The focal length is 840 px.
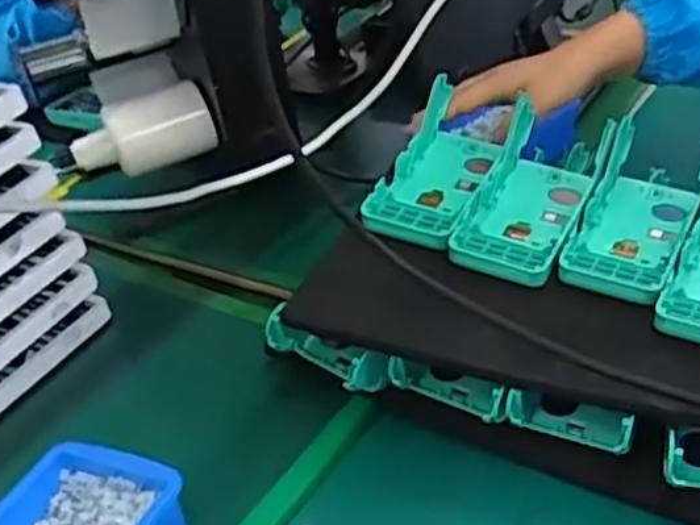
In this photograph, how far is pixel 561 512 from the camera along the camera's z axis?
0.536 m

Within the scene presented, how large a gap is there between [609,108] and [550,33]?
0.453ft

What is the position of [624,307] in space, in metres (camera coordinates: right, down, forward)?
(0.186, 0.030, 0.557)

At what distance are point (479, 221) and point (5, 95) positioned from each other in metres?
0.353

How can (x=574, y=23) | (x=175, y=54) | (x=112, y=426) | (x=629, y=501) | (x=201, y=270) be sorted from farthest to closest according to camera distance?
(x=574, y=23) → (x=175, y=54) → (x=201, y=270) → (x=112, y=426) → (x=629, y=501)

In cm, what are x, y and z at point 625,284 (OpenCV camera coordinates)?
(18.6, 1.5, 55.3)

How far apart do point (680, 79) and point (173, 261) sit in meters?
0.486

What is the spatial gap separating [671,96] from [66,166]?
592mm

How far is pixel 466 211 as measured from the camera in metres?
0.630

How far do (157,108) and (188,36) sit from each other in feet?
0.244

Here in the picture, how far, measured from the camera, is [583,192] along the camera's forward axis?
2.143 feet

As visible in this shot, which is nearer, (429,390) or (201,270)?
(429,390)

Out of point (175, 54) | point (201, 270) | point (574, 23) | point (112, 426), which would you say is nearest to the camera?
point (112, 426)

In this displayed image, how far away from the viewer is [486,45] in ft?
2.855

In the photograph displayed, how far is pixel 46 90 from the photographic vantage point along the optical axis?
849mm

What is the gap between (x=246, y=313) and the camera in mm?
710

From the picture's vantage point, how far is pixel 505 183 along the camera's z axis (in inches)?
26.12

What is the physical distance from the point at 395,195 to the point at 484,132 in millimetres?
244

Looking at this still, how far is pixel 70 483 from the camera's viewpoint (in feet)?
1.773

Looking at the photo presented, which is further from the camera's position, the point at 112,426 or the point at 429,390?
the point at 112,426

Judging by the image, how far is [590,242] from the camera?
60.3 centimetres

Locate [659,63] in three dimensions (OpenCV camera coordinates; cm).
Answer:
(26.8, -17.1, 71.8)

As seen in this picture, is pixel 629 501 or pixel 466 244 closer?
pixel 629 501
